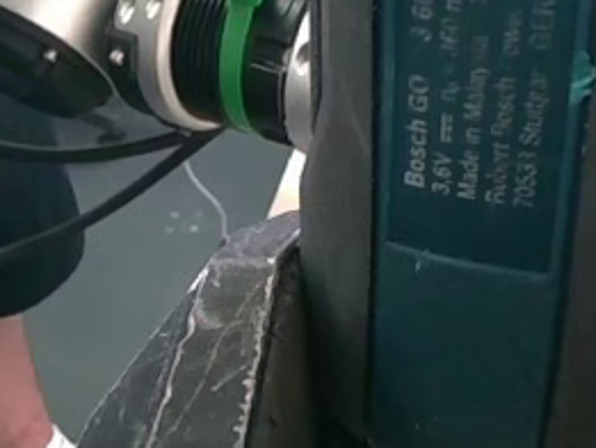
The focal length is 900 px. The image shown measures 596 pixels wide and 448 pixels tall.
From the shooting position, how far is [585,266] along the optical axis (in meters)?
0.064

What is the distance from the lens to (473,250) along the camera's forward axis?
0.066 meters

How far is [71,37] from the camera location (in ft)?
0.880

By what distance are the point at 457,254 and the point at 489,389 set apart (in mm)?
12

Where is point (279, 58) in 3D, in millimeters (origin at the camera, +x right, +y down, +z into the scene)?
(-5, -47, 253)

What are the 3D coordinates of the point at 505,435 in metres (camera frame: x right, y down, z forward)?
(0.017, 0.017, 0.073)

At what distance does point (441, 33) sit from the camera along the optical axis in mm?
60

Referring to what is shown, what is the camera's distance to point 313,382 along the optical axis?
8.6 cm

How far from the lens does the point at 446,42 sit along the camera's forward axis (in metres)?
0.060

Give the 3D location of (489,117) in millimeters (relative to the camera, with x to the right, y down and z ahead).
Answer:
(13, -7, 61)

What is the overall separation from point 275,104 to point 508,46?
0.663ft

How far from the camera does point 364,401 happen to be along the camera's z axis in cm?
7.9

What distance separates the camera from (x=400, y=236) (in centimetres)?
6.8

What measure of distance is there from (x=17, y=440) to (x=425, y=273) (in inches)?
41.10

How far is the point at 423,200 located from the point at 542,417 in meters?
0.021

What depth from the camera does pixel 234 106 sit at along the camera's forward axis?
0.264m
